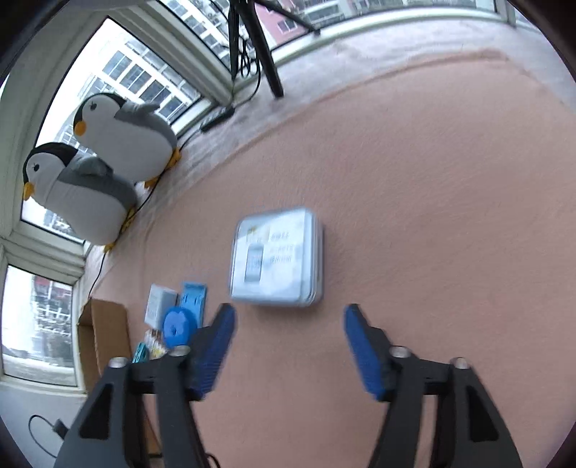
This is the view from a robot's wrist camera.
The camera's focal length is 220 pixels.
Input: I wonder if the blue card at <196, 297> is further away from the camera than the spot at pixel <346, 254>.
Output: yes
Input: Estimate the camera's range to the small white box at <158, 302>. Give it in inches. Answer in a sentence.
Output: I'd say 8.3 inches.
Input: The spot at pixel <438, 267> — depth in inches? Tell me briefly.
Output: Roughly 5.0 inches.
Input: Verify: the spot at pixel <232, 192> has smaller depth from the camera than the spot at pixel <109, 221>.
Output: yes
Input: the depth at the spot at pixel <250, 167> in inches? Tell me briefly.
Output: Close to 9.2 inches.
Input: Which object, the spot at pixel <153, 334> or the spot at pixel <105, 270>, has more distance to the camera? Tell me briefly.
Output: Farther: the spot at pixel <105, 270>
Input: Report the point-to-point distance between the small white box at <158, 302> and the spot at pixel <250, 167>. Give it in inches. Answer in a sentence.
Output: I'd say 7.2 inches.
